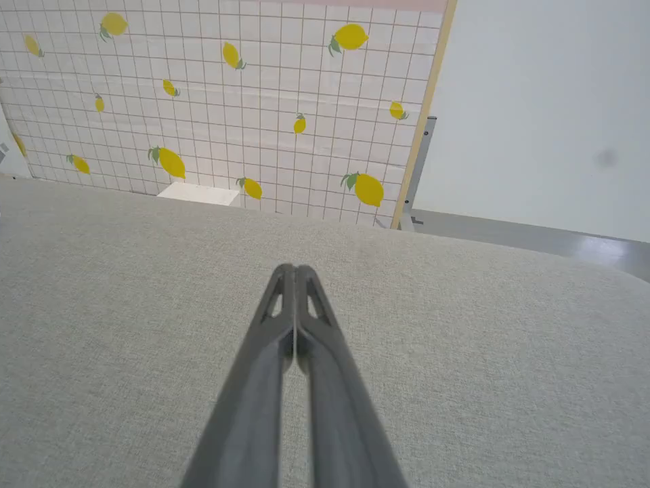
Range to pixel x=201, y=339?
25.6 cm
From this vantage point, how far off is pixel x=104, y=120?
90.5 cm
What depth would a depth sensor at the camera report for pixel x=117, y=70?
82.5 cm
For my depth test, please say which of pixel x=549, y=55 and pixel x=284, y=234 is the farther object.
pixel x=549, y=55
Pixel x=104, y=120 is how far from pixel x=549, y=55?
119.9 cm
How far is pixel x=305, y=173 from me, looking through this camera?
92.5 cm
